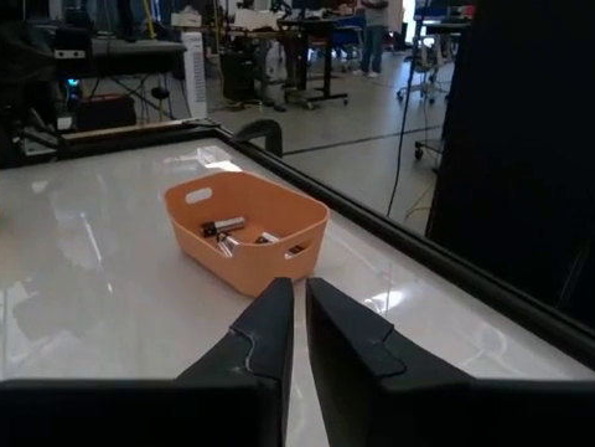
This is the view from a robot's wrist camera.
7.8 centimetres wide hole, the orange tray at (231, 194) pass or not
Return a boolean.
False
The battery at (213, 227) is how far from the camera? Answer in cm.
41.4
